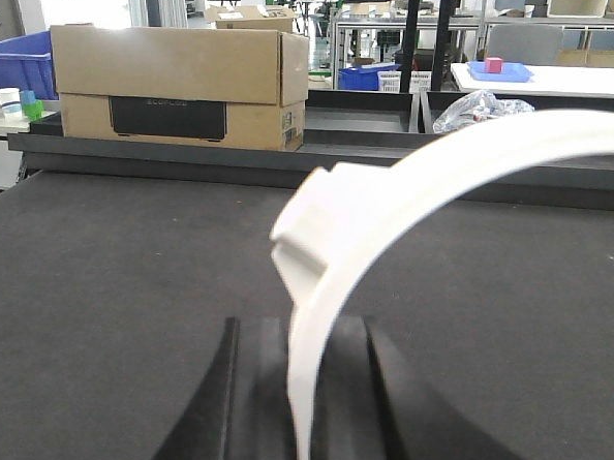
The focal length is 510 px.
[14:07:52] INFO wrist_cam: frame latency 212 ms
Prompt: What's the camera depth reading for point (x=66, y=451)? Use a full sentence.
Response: The photo places point (x=66, y=451) at a depth of 0.471 m.

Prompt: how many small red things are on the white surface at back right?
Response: There is one small red thing there.

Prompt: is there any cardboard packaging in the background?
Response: Yes, at the back left

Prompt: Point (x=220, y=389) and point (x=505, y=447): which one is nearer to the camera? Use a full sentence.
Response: Comparing point (x=220, y=389) with point (x=505, y=447), the nearer to the camera is point (x=220, y=389).

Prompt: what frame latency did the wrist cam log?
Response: 212 ms

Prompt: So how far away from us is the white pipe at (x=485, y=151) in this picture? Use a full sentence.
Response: The range from the camera to the white pipe at (x=485, y=151) is 0.090 m.

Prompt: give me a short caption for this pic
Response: Curved white part over a dark tabletop

